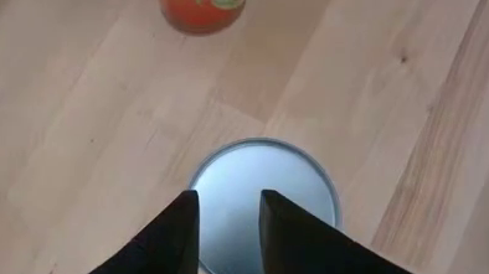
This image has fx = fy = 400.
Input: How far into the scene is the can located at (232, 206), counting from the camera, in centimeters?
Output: Approximately 17.3 cm.
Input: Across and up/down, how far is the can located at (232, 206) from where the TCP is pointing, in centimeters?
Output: Translate 0.8 cm to the right and 3.3 cm down.
